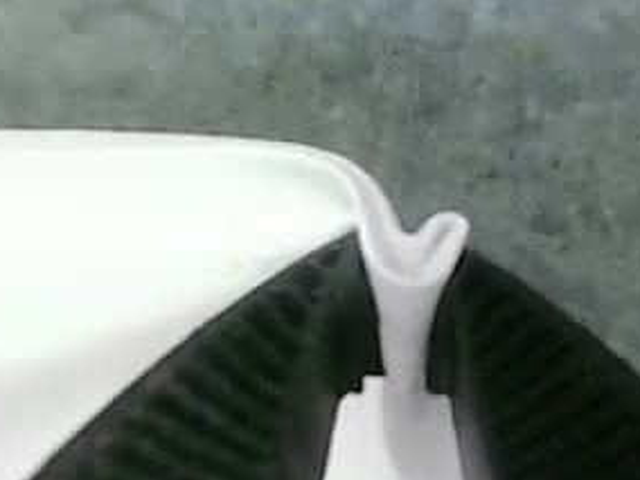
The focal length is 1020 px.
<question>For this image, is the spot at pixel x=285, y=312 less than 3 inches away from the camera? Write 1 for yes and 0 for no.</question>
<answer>0</answer>
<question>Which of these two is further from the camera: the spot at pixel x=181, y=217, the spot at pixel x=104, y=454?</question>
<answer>spot at pixel x=181, y=217</answer>
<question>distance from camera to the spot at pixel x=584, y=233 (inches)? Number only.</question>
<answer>6.3</answer>
